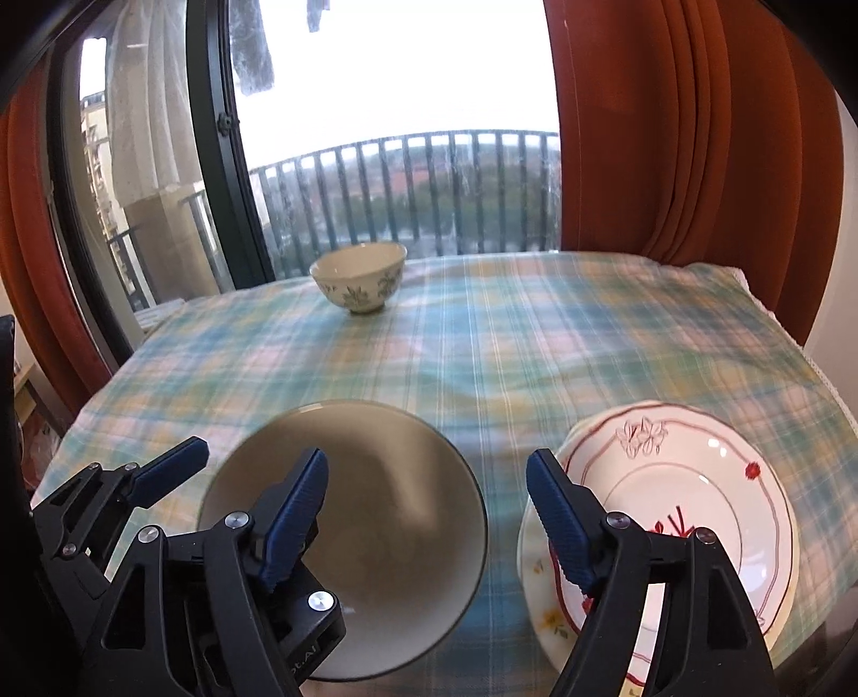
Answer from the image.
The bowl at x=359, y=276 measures 10.0cm across.
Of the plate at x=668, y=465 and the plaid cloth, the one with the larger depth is the plaid cloth.
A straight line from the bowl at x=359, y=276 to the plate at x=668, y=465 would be 33.6cm long.
